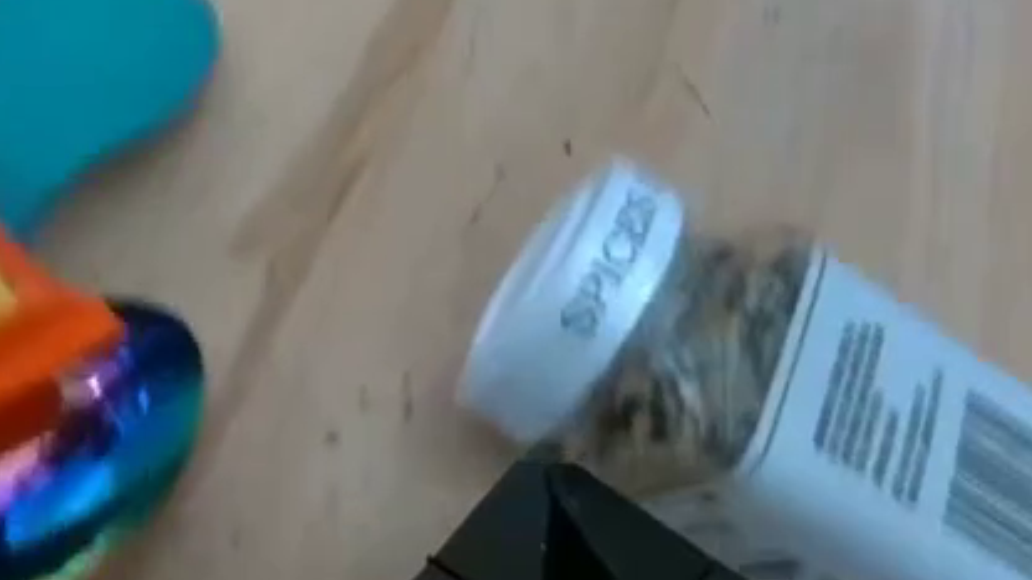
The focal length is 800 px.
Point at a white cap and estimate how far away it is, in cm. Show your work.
Location: (579, 286)
Endpoints: (490, 420), (651, 179)
Size in the image = sqrt((651 - 490)**2 + (420 - 179)**2) = 290 px
True size ~ 4.2 cm
Depth = focal length * true size / size in the image = 800 * 4.2 / 290 = 11.6 cm
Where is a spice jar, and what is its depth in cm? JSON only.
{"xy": [695, 360], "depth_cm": 10.8}
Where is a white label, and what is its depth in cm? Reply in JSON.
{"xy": [938, 511], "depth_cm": 10.6}
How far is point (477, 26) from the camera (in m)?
0.167
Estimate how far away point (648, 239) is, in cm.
11.0
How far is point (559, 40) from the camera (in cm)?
17.2
